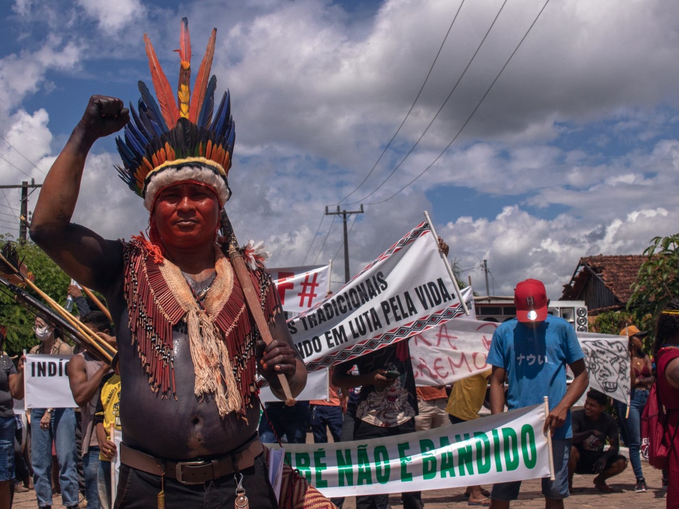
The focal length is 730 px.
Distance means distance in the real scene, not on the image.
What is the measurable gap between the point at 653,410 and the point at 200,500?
3390 millimetres

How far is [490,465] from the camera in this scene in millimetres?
5426

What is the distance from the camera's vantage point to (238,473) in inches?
106

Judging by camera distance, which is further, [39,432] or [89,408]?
[39,432]

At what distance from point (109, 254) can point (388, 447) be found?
3439mm

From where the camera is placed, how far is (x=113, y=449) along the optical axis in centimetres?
534

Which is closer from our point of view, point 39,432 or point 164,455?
point 164,455

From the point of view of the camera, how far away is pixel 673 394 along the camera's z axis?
182 inches

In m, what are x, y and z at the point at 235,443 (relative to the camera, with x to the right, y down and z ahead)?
(-0.38, 0.69, 2.69)

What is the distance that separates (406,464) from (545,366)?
1276mm

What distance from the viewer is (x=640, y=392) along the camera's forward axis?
931 cm

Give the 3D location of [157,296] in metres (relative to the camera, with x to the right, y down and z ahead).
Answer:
(-0.67, 0.16, 2.72)

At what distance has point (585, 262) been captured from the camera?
30000 millimetres

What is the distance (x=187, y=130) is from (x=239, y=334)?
0.82 m

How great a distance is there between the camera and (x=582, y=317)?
16.0 meters

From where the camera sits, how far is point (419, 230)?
251 inches

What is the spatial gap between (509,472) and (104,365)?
3.16m

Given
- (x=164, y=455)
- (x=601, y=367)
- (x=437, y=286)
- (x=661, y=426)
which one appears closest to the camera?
(x=164, y=455)

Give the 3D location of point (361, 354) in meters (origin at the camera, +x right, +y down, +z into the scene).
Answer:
(0.17, 0.81, 5.94)

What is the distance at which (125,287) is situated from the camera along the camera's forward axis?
108 inches

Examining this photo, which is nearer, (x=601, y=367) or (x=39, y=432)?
(x=39, y=432)

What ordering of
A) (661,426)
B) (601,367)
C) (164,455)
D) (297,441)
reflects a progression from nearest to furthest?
(164,455) → (661,426) → (297,441) → (601,367)

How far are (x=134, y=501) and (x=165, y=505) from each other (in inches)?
4.6
